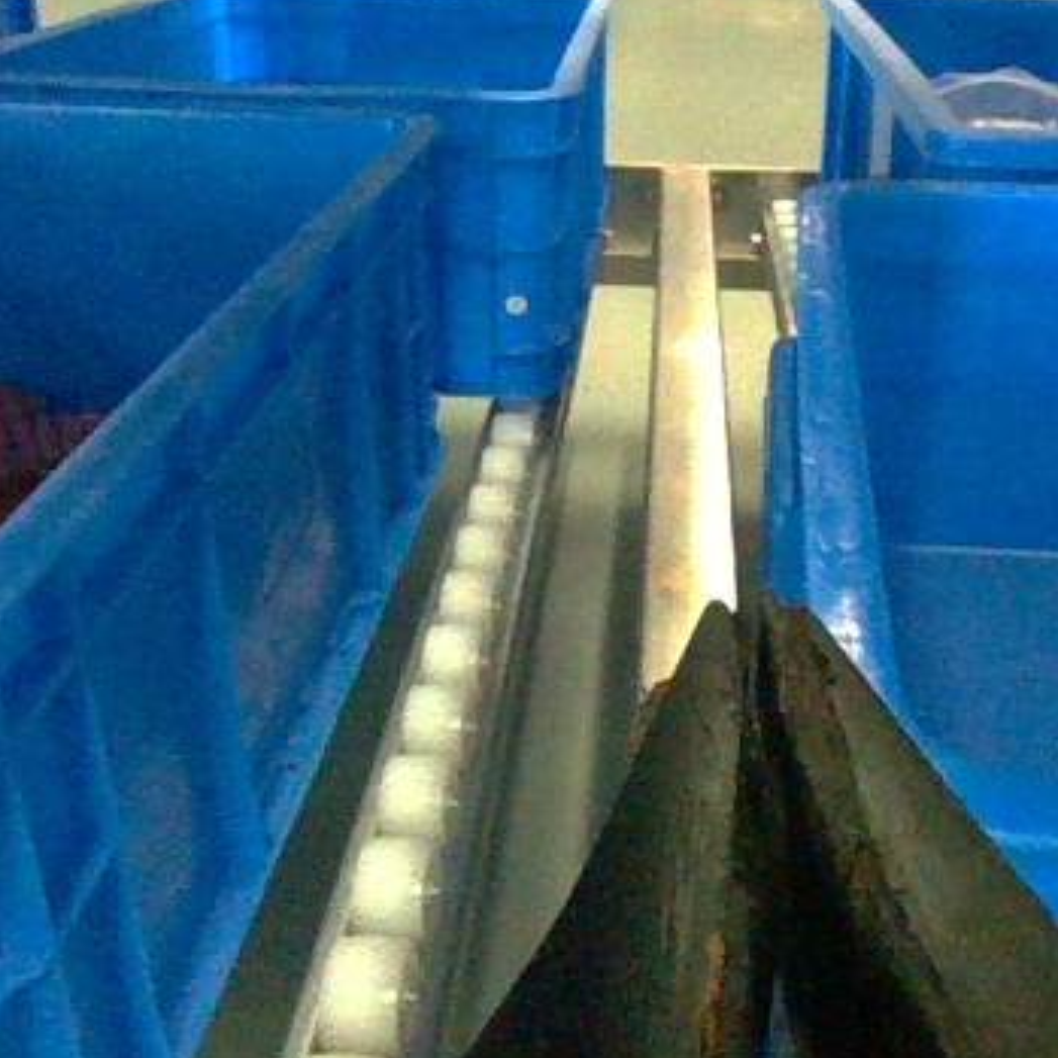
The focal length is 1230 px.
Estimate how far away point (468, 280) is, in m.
0.620
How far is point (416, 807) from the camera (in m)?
0.395
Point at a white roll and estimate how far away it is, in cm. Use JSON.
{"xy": [368, 992], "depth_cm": 33.7}
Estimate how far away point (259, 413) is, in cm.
34.0
